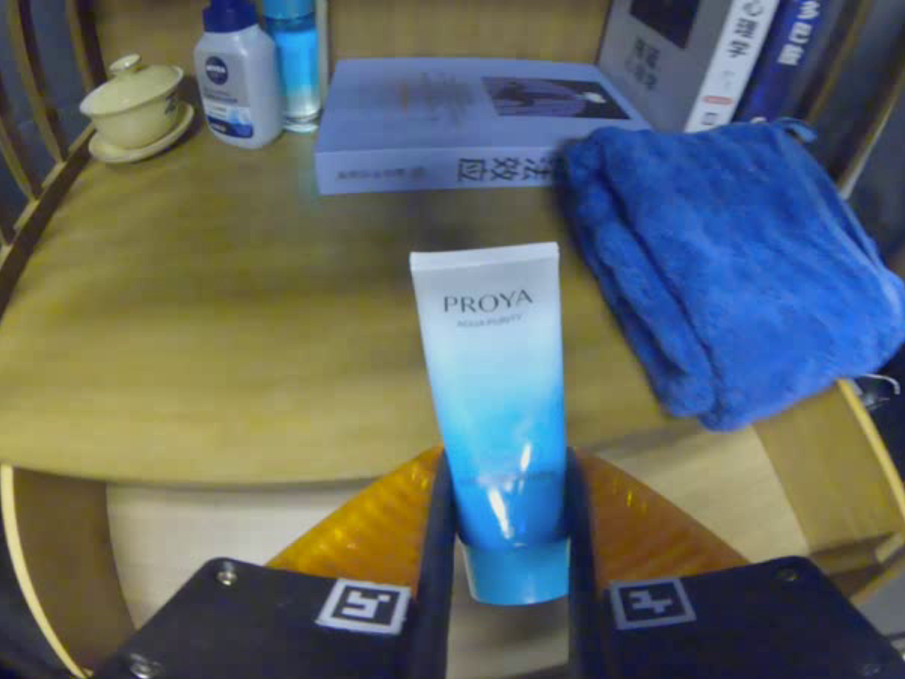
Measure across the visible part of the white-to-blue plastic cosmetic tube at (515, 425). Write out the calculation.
Actual span ≈ 3.4 cm
Edge pixels: (439, 431), (566, 421)
Apparent span = √((566 − 439)² + (431 − 421)²) = 127 px
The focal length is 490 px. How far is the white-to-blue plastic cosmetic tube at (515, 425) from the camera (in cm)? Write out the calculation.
Distance from the camera = focal length × actual span / apparent span = 490 × 3.4 / 127 = 13.1 cm
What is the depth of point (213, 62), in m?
0.235
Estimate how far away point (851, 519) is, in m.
0.229
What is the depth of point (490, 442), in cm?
12.1
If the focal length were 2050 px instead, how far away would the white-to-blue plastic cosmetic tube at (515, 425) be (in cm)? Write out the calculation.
Distance from the camera = focal length × actual span / apparent span = 2050 × 3.4 / 127 = 54.9 cm
